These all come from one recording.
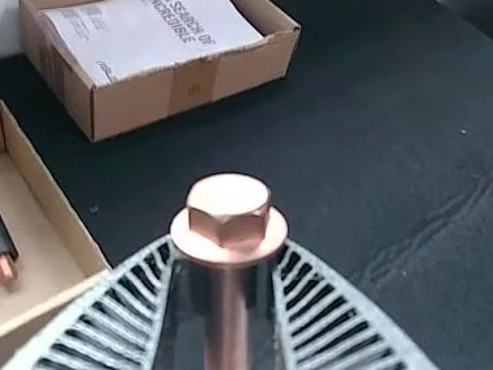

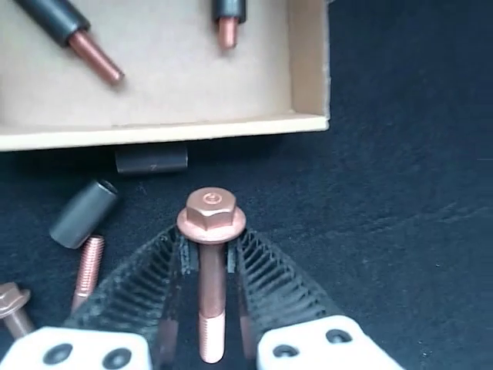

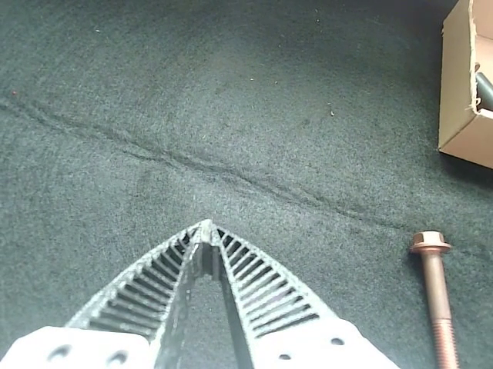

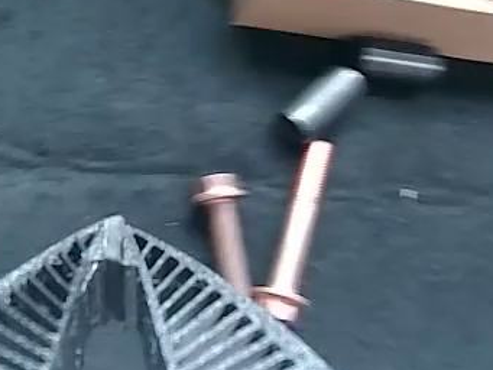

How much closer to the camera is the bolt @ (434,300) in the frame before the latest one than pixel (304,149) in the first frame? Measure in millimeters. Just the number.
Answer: 283
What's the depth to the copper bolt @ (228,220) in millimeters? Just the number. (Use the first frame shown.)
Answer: 112
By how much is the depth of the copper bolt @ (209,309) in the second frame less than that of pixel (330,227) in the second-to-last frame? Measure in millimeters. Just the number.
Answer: 56
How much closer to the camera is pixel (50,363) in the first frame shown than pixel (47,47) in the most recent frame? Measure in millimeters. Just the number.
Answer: 153
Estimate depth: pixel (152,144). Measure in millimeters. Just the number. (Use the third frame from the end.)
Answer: 165
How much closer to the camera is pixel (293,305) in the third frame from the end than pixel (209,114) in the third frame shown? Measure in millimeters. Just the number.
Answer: 136
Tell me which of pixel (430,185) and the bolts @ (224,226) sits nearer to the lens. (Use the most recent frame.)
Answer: bolts @ (224,226)
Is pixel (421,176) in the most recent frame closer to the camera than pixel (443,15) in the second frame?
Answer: No.
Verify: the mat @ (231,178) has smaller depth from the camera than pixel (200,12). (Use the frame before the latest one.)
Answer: Yes.
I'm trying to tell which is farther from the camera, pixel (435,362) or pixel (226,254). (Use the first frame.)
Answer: pixel (435,362)
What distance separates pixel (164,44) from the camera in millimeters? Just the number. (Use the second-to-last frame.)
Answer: 248
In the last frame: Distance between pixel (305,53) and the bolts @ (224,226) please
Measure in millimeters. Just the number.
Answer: 88
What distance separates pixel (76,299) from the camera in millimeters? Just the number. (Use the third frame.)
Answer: 159
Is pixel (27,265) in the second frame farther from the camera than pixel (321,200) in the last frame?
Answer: No.
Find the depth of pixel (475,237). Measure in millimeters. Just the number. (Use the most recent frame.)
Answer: 275
